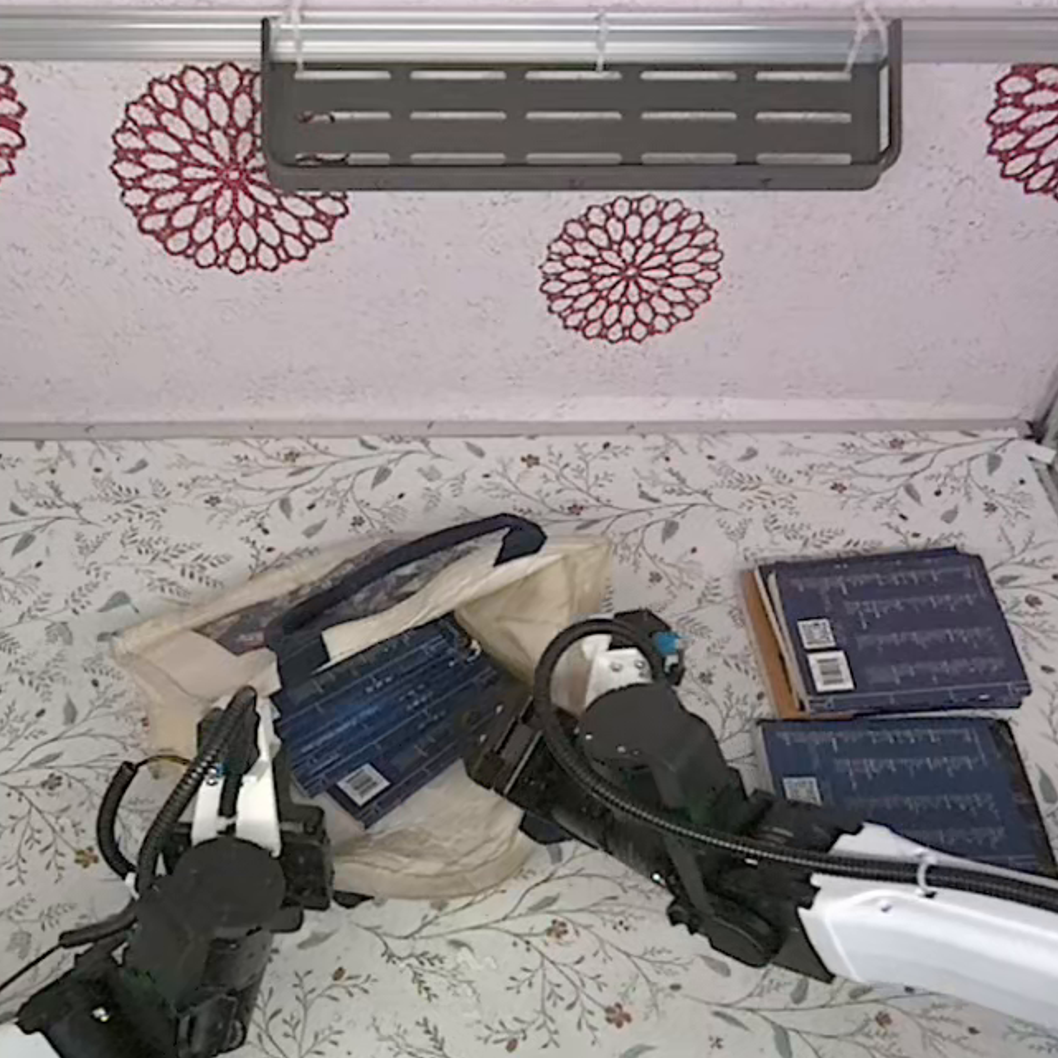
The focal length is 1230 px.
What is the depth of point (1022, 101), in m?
1.015
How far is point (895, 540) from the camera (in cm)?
115.6
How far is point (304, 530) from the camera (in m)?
1.159
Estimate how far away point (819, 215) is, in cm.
110.3
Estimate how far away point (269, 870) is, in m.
0.630
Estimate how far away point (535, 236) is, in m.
1.122
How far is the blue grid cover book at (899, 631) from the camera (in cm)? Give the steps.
Edges: (787, 636), (1011, 626)
True span ≈ 18.9 cm
Span in pixels = √((1011 − 787)² + (636 − 626)²) = 224 px
Depth = focal length × true span ÷ span in pixels = 1230 × 18.9 ÷ 224 = 103.8 cm
